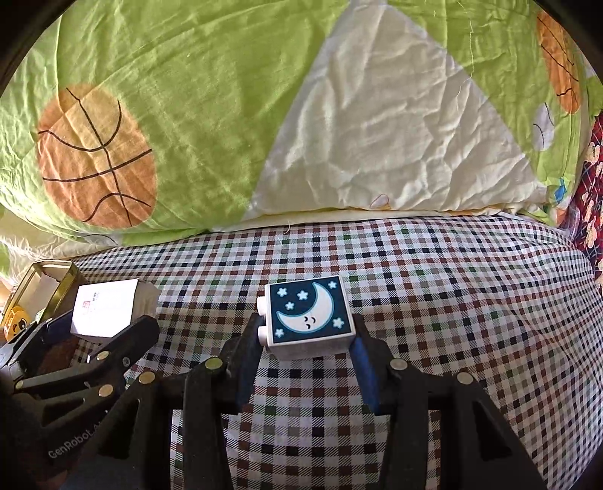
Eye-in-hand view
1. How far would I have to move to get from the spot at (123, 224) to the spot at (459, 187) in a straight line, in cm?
32.9 centimeters.
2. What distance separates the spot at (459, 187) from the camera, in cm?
18.3 centimeters.
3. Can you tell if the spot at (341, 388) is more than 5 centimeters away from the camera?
Yes.
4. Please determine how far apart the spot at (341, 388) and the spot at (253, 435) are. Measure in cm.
5.8 centimeters.
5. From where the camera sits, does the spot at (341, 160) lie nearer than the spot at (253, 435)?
No.
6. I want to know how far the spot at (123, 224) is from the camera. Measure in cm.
17.0 centimeters.
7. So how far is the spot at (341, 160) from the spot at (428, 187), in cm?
8.9 centimeters.
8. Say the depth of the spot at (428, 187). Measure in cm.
18.4 centimeters.
